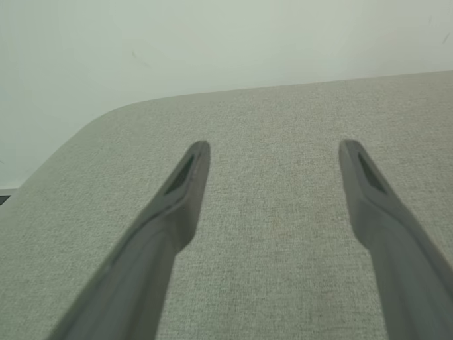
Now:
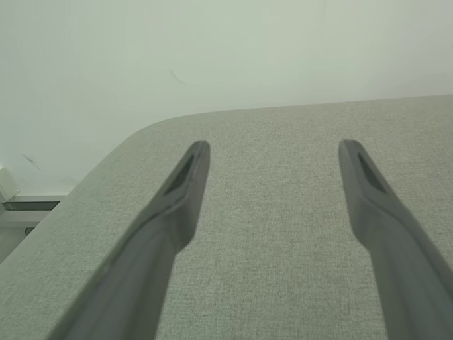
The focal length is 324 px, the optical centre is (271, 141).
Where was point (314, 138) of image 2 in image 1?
[281, 123]
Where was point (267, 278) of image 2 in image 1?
[222, 283]
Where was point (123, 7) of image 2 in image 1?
out of view
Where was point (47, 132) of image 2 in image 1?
[4, 122]
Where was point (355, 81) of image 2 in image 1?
[330, 60]
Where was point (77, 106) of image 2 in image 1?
[33, 93]
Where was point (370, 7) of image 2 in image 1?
out of view
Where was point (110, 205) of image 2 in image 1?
[55, 204]
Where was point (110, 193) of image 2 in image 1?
[58, 190]
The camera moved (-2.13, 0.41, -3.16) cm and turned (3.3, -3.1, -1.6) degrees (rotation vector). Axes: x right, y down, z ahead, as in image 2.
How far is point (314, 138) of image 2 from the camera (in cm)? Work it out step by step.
Same point in image 1: (281, 123)
Lens distortion: small
Corrected for the turn = (281, 123) rotated by (-3.3, 3.1, 1.6) degrees = (299, 142)
Shift in x = 299 - 314 = -15 px
Pixels from centre = 299 - 271 = 28 px
Depth = (focal length · move right - pixels from centre · move ahead) / shift = (324 · (-2.13) - 28 · (-3.16)) / (-15) = (-690.12 - (-88.48)) / (-15) = -601.64 / (-15) = 40.1 cm
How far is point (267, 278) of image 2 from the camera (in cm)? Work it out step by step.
Same point in image 1: (222, 283)
Lens distortion: small
Corrected for the turn = (222, 283) rotated by (-3.3, 3.1, 1.6) degrees = (234, 304)
Shift in x = 234 - 267 = -33 px
Pixels from centre = 234 - 271 = -37 px
Depth = (focal length · move right - pixels from centre · move ahead) / shift = (324 · (-2.13) - (-37) · (-3.16)) / (-33) = (-690.12 - 116.92) / (-33) = -807.04 / (-33) = 24.5 cm
